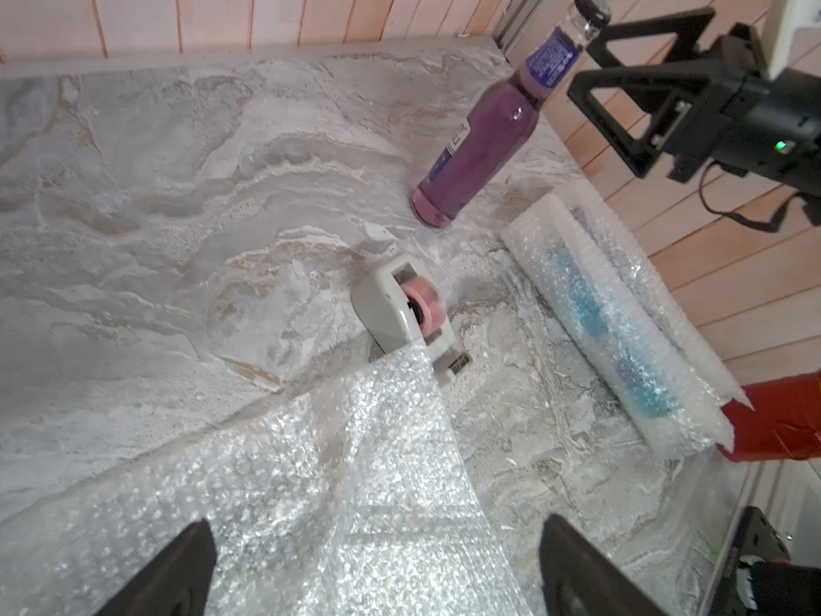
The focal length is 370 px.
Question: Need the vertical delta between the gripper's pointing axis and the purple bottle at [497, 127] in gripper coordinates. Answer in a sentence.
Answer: Seen from the wrist camera, the purple bottle at [497, 127] sits off the gripper axis vertically, at 8.3 cm up.

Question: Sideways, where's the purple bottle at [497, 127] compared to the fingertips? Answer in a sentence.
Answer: The TCP must translate sideways to align with the purple bottle at [497, 127], by 10.2 cm right.

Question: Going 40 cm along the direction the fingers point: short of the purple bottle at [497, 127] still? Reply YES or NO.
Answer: NO

